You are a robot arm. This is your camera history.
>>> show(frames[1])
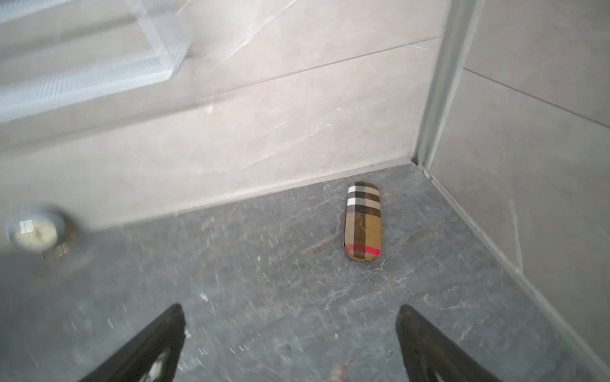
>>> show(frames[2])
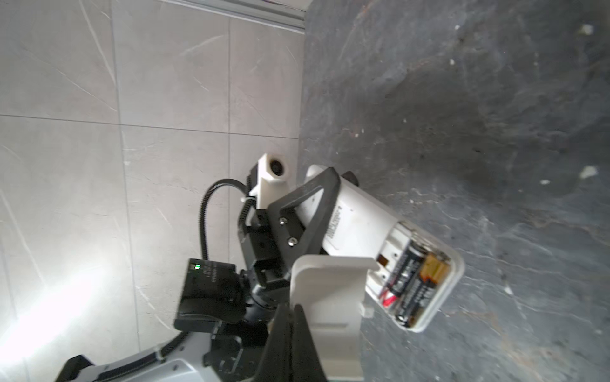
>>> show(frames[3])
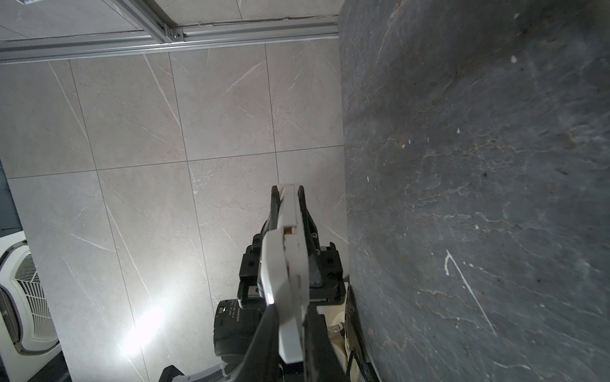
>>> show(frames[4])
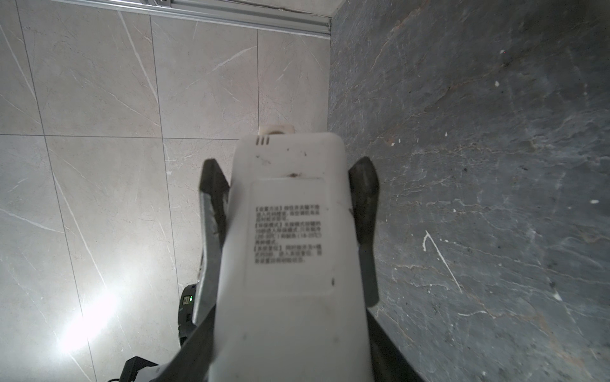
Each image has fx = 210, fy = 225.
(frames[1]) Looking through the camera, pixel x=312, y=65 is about 39cm away.
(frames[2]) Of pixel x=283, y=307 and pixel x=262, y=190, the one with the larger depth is pixel x=262, y=190.
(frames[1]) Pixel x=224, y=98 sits 41cm from the camera.
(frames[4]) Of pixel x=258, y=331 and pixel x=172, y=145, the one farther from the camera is pixel x=172, y=145.
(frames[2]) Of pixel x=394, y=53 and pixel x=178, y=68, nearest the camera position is pixel x=394, y=53.
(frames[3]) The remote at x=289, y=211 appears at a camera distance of 14cm.
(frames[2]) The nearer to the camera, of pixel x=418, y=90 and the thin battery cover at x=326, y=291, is the thin battery cover at x=326, y=291.
